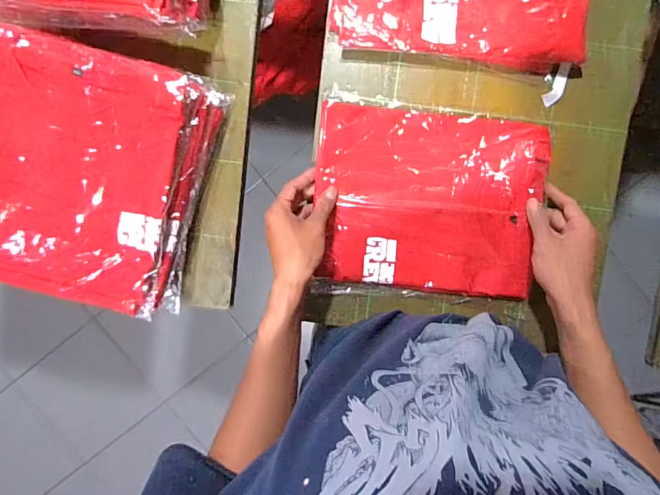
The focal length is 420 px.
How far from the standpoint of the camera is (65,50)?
19.66 inches

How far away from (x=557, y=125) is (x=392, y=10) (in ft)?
0.840

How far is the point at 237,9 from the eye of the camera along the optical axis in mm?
549

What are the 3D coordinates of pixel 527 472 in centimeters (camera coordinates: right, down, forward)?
(11.2, 12.6, 22.9)

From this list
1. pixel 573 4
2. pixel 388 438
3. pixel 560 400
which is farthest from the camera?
pixel 573 4

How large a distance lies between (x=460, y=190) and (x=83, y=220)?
0.460 metres

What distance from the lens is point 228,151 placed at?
1.884 ft

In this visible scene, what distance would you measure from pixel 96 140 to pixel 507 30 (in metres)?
0.507

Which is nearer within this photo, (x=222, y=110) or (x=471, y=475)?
(x=471, y=475)

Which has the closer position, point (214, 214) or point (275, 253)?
point (275, 253)

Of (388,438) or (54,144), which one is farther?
(54,144)

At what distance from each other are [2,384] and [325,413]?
208.8cm

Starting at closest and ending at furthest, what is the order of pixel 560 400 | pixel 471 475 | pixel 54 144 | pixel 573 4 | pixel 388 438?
pixel 471 475, pixel 388 438, pixel 560 400, pixel 573 4, pixel 54 144

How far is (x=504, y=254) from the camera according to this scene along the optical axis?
515 mm

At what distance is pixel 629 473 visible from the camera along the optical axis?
239mm

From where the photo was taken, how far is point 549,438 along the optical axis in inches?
10.17

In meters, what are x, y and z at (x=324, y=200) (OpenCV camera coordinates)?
(-0.005, -0.057, 0.517)

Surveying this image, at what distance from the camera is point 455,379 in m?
0.307

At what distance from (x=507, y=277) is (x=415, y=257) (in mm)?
120

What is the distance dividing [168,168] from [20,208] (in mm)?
197

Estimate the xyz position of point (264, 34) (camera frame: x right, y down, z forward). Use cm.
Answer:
(-15.5, -51.9, 103.4)

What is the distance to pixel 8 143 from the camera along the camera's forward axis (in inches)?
21.69

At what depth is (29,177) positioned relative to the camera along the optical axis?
552 mm
